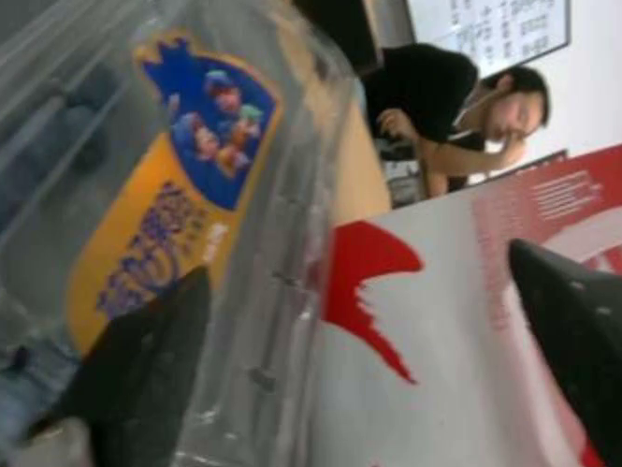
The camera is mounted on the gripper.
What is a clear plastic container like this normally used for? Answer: It is normally used to hold and protect food or other small goods while keeping them visible.
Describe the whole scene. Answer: A clear plastic container with an orange and blue cartoon label fills the left side, next to a white item with red printing on the right. Dark gripper fingers show at the lower left and right edge. In the background, a person in a black top sits with a hand to their face, near a board with writing on a white wall.
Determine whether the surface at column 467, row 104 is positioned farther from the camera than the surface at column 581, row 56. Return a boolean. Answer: false
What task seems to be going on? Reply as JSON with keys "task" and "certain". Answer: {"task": "handling a clear plastic container", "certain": false}
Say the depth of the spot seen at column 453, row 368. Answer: 288mm
